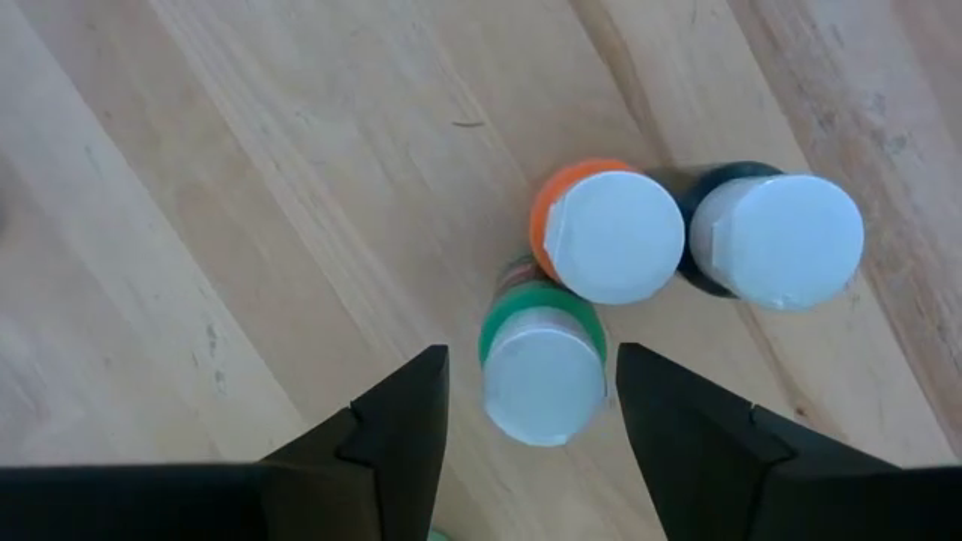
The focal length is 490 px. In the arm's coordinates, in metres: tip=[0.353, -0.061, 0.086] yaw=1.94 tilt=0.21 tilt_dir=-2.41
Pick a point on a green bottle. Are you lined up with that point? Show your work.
Green bottle: at (543, 365)
Where the gripper would land: (529, 360)
Offset right in the picture ≈ 0.003 m
Offset up in the picture ≈ 0.003 m
Picture right, in the arm's axes = (cos(yaw), sin(yaw)) = (cos(1.94), sin(1.94)) = (-0.361, 0.933)
Picture up, in the arm's axes = (-sin(yaw), cos(yaw)) = (-0.933, -0.361)
Move = offset right · picture right + offset up · picture up = 0.003 · (-0.361, 0.933) + 0.003 · (-0.933, -0.361) = (-0.004, 0.002) m
New position = tip + move = (0.353, -0.061) + (-0.004, 0.002) = (0.349, -0.059) m
Length of the move = √((-0.004)² + 0.002²) = 0.004 m
Lined up (within 0.02 m)? 0.004 < 0.02, so yes
